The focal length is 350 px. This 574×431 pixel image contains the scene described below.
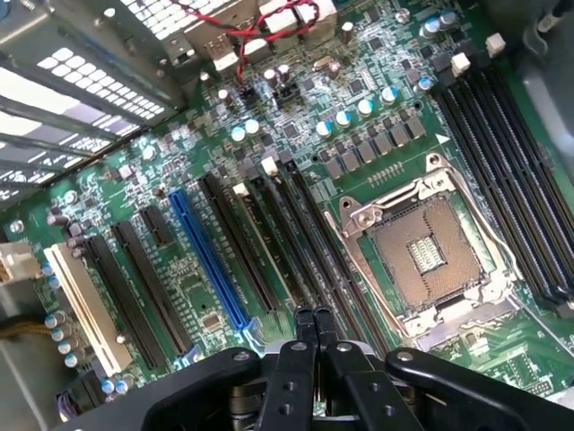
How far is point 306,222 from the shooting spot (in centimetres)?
20.7

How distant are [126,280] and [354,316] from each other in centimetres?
14.3

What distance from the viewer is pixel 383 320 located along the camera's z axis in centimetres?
20.8

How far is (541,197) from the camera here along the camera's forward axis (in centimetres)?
19.6

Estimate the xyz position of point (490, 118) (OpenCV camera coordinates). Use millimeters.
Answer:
(114, -56, 195)

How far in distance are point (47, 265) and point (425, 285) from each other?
22.9 centimetres

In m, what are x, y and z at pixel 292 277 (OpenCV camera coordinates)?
(0.004, 0.035, 0.210)

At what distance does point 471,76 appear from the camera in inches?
7.55

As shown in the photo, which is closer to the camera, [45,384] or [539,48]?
[539,48]

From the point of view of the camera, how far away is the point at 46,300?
22.6 cm

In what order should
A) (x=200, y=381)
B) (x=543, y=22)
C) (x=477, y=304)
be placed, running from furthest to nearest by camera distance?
(x=477, y=304) → (x=543, y=22) → (x=200, y=381)

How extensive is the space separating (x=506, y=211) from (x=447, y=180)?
3.6 cm

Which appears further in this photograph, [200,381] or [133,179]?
[133,179]

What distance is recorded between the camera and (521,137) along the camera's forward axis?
0.638 feet

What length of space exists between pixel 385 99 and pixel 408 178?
4.7 centimetres

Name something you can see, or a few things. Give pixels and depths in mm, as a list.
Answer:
- open silver processor socket (431, 255): 206 mm
- green motherboard (377, 117): 205 mm

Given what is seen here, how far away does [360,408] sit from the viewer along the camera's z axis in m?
0.077

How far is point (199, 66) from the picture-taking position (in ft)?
0.678
